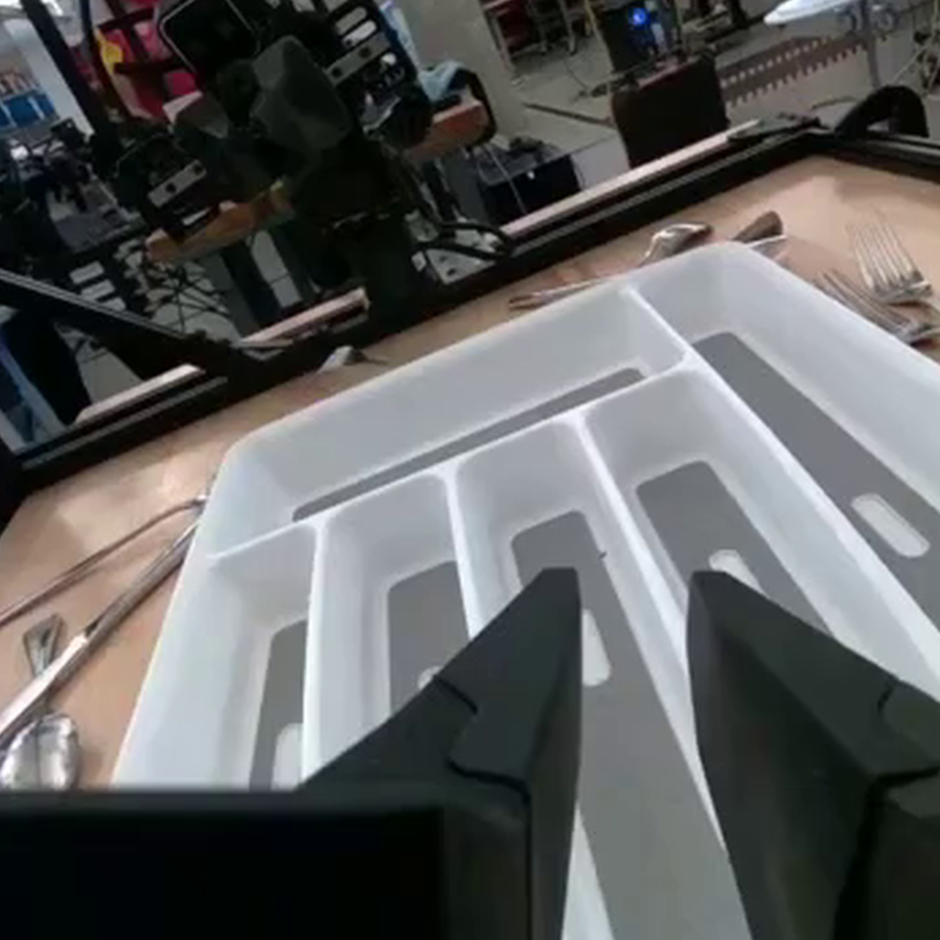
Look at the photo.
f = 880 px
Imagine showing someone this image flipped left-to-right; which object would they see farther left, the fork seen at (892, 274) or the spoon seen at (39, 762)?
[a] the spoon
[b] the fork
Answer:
[b]
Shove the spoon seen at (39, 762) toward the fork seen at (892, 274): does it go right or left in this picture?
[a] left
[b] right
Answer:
[b]
